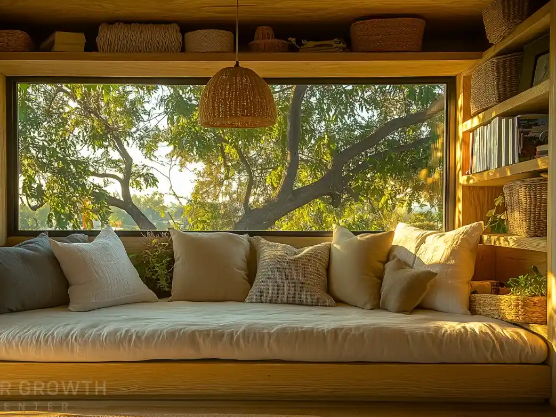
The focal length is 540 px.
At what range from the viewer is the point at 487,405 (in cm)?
266

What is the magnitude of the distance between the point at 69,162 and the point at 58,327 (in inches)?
60.8

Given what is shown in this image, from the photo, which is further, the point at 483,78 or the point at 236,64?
the point at 483,78

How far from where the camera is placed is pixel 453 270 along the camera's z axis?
311cm

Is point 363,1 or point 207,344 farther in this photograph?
point 363,1

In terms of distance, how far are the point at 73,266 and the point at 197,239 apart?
791 mm

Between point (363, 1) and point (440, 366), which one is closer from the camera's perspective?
point (440, 366)

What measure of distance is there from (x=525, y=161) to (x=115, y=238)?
251cm

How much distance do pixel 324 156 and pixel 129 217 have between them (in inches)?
58.8

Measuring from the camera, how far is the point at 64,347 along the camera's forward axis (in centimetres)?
258

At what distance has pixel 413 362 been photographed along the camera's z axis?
2.63 metres

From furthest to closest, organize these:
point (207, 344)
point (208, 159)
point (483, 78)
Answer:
point (208, 159)
point (483, 78)
point (207, 344)

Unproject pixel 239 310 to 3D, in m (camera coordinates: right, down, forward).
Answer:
(-0.22, 0.59, 3.11)

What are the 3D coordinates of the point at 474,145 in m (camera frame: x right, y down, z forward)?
(1.25, -0.40, 3.44)

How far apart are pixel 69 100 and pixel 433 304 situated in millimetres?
2838

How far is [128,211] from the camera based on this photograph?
389cm

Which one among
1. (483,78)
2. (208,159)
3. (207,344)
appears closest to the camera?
(207,344)

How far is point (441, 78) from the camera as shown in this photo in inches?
152

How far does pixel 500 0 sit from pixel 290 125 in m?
1.56

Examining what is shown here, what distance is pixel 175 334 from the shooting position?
2630 mm

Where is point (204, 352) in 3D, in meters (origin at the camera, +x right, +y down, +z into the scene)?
(-0.36, 0.70, 2.62)

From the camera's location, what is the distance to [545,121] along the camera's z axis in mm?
2832

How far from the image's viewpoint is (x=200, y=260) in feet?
11.3
